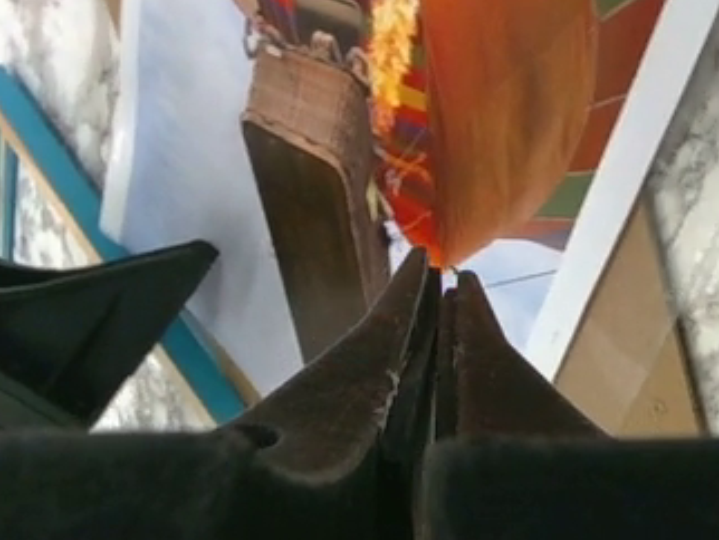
Prompt: how far is the spot at (x=94, y=400) from the spot at (x=659, y=39) in real life
Use meters.
Response: Straight line: 0.280 metres.

Prompt: Work out how far the spot at (x=474, y=226) is from the spot at (x=121, y=146). Use meters.
Response: Roughly 0.280 metres.

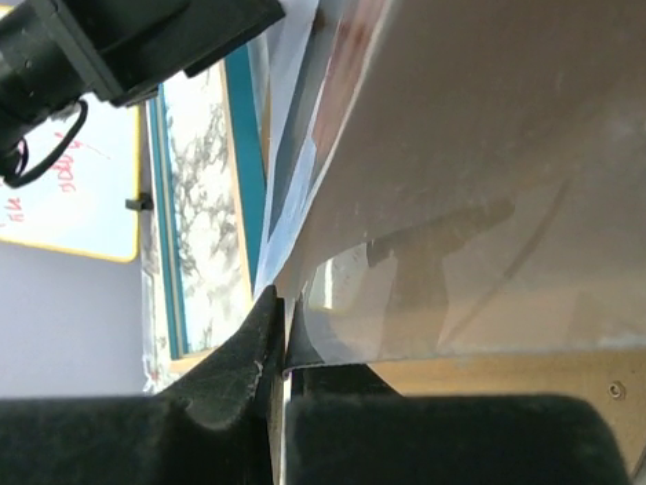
Prompt: how far is the spot at (x=630, y=385) from the spot at (x=561, y=94) in real life
Use meters.
Response: Straight line: 0.087 metres.

Prompt: Work out how far the spot at (x=597, y=2) is from the spot at (x=539, y=73). Use meters.
Response: Roughly 0.026 metres.

